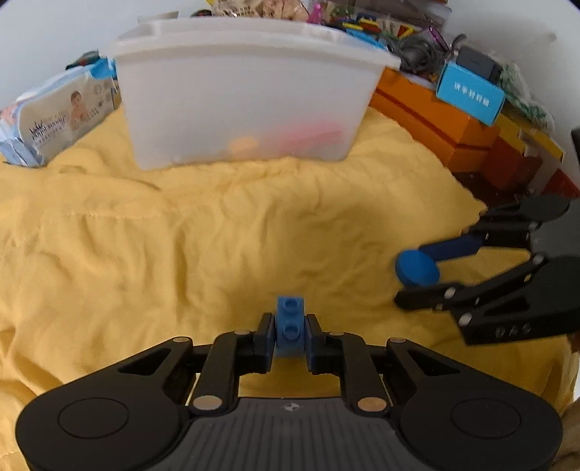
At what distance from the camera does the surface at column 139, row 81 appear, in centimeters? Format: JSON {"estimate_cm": 18.0}
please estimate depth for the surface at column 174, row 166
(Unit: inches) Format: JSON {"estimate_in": 10.2}
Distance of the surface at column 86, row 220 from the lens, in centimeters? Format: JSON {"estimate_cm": 18.5}
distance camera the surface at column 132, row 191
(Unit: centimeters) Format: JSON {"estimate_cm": 21.4}
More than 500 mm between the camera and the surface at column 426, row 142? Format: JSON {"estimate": false}
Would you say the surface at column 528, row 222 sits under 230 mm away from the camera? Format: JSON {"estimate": true}
